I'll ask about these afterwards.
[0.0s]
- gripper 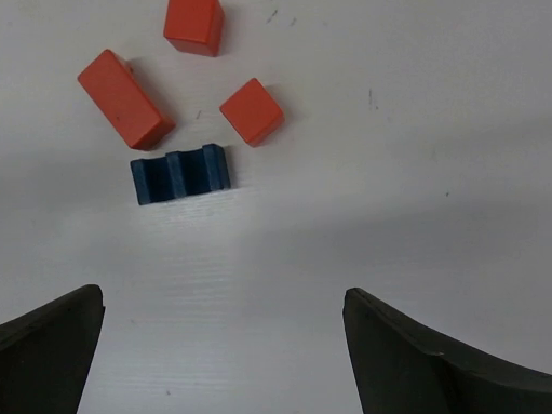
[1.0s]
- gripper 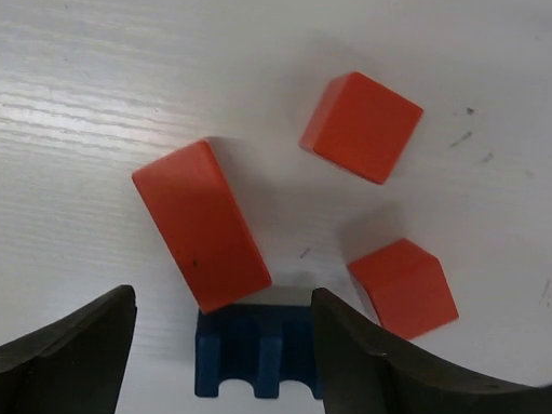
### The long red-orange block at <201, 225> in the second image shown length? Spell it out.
Six centimetres

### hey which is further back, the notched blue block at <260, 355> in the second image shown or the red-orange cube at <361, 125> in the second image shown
The notched blue block

